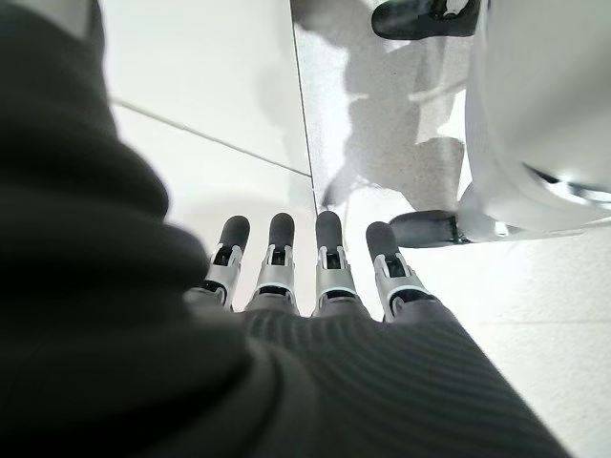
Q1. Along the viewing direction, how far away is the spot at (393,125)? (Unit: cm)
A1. About 50.4 cm.

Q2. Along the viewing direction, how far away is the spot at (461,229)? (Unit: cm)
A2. About 40.0 cm.

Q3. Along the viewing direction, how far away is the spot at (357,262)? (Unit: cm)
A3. About 55.7 cm.

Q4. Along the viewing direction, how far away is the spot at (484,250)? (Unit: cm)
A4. About 46.8 cm.

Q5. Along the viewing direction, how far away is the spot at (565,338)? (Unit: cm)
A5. About 42.7 cm.

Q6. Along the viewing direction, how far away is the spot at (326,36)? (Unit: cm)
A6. About 53.5 cm.

